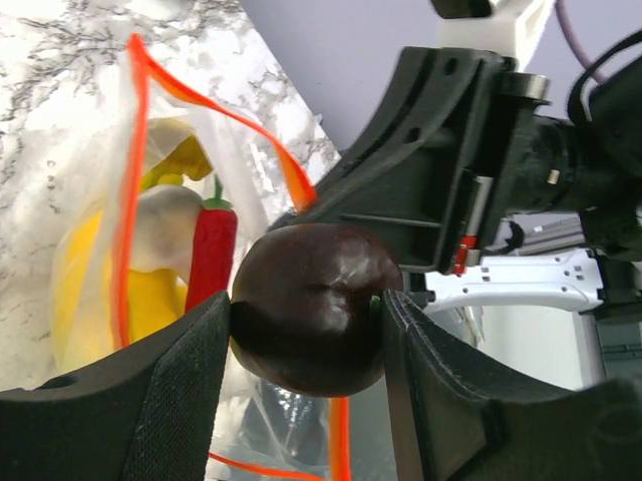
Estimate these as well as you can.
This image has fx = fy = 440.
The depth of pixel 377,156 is 0.192 m.
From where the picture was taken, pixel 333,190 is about 0.192 m away.
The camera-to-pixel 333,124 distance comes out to 0.746 m.
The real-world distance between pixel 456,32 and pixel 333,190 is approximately 0.104 m.
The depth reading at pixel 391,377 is 0.125 m.
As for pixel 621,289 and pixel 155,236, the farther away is pixel 621,289.
